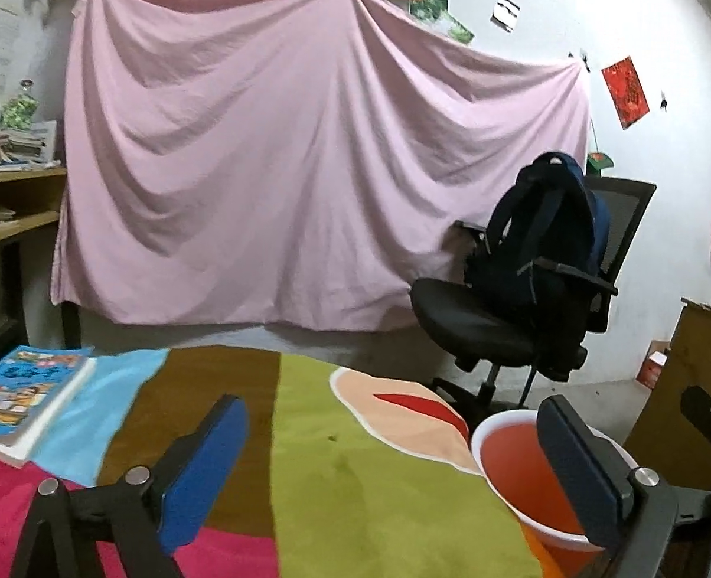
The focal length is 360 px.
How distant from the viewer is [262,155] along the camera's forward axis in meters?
1.008

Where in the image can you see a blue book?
(15, 401)

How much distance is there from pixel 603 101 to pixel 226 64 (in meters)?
1.555

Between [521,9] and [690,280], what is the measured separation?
7.121 feet

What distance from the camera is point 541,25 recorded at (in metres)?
1.044

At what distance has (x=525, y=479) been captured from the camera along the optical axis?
50.5cm

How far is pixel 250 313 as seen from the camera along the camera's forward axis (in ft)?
3.793

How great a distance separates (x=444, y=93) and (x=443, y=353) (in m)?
0.969

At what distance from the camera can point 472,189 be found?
3.911 ft

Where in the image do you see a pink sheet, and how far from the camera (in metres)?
[299, 183], 1.065 metres

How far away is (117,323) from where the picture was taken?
980 mm

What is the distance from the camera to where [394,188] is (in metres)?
1.128

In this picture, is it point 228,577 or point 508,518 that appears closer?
point 228,577

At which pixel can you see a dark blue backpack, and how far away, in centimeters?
(535, 277), 76.9 centimeters

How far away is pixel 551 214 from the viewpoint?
73.9 cm

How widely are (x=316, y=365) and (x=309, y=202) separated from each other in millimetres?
734

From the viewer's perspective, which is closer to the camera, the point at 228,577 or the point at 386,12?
the point at 228,577

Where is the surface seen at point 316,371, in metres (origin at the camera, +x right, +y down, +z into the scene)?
(-0.048, 0.101, 0.437)

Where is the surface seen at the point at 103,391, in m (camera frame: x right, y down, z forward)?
(-0.278, 0.108, 0.313)

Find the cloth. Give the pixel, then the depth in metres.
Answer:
(364, 519), 0.234 metres

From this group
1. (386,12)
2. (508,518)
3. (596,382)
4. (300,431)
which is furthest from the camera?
(596,382)
